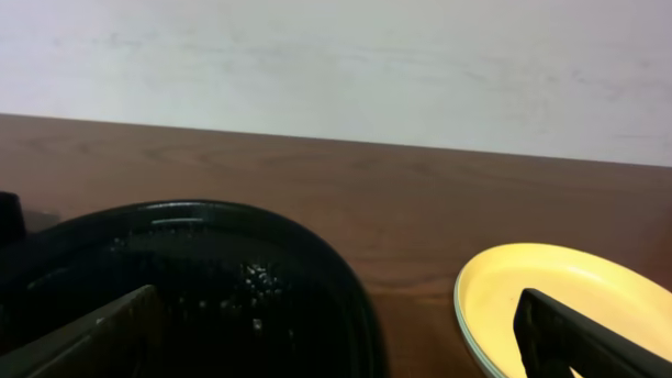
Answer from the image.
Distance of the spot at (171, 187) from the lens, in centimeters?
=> 46.0 cm.
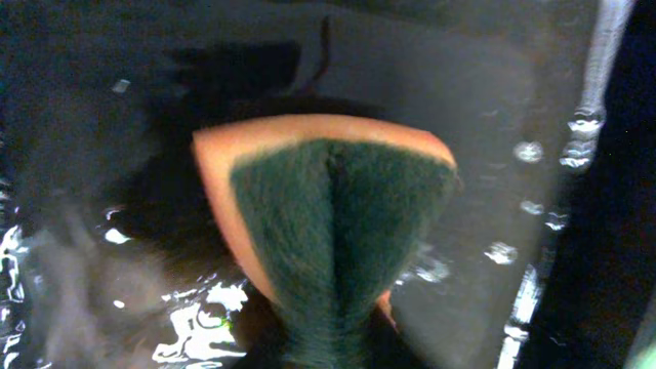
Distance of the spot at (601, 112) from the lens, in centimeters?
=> 11.5 cm.
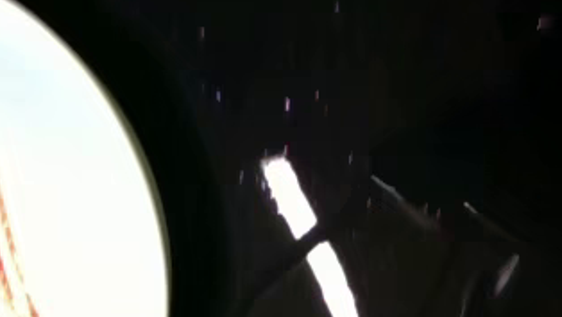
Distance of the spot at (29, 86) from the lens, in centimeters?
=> 18.0 cm.
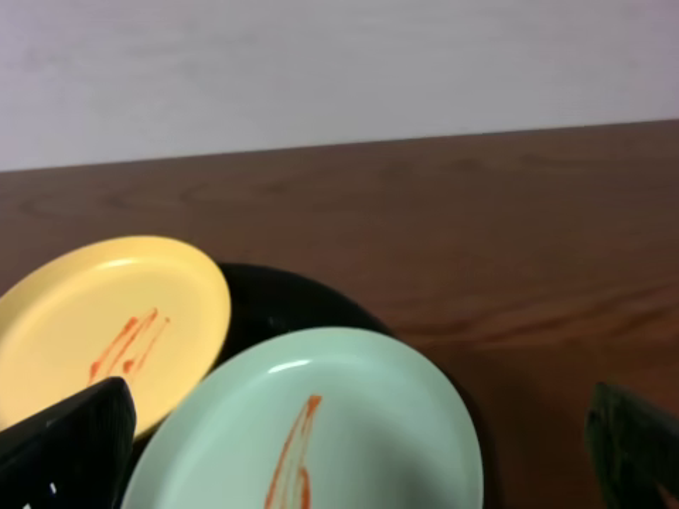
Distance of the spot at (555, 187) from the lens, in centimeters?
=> 46.1 cm.
